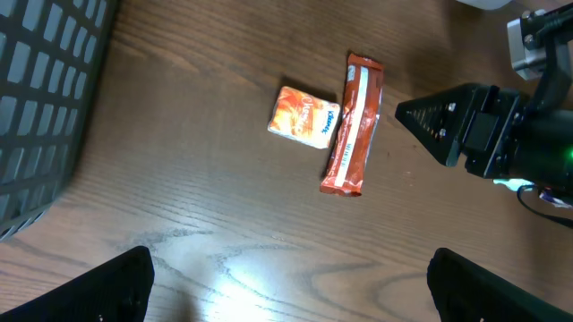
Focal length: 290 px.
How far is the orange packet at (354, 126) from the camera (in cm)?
35.9
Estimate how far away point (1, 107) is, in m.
0.190
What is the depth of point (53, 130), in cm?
26.3
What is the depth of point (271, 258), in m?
0.369
